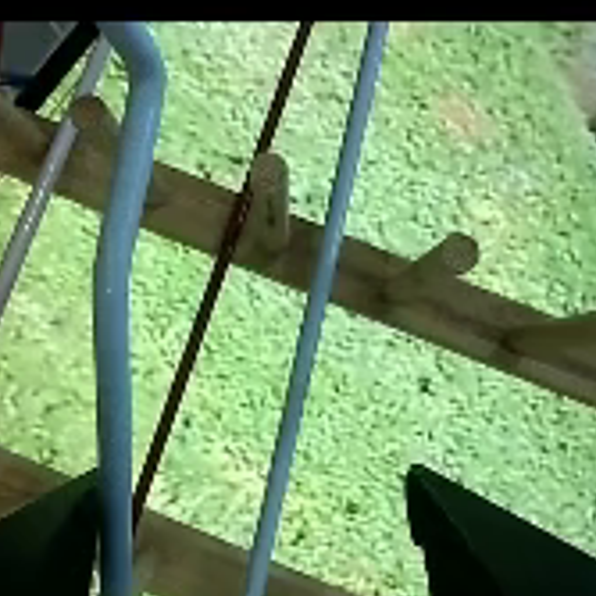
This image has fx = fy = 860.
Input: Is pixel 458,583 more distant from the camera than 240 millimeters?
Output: Nope
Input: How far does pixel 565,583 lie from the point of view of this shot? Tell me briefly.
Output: 111 millimeters from the camera.
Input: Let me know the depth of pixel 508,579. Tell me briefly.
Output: Looks like 115 millimeters.
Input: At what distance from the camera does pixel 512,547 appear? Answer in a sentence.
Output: I'd estimate 121 millimeters.
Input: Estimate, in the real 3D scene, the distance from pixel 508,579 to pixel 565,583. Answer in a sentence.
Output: They're about 8 millimeters apart.
